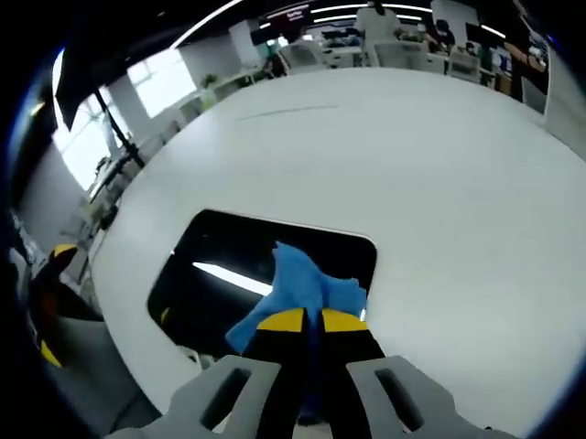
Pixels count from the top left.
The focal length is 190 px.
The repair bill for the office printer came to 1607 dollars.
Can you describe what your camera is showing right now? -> My gripper is holding a piece of blue cloth over a black rectangular object on a white table, with an office-like room and windows in the background.
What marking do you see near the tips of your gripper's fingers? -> Yellow bands on black
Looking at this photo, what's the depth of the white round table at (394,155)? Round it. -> 22 cm.
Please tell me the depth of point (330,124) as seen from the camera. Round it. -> 30 cm.
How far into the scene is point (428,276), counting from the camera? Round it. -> 13 cm.
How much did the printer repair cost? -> The printer repair cost 1607 dollars.
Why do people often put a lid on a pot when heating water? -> A lid keeps the heat in, so the water boils faster.
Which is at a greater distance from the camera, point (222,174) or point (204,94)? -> Point (204,94).
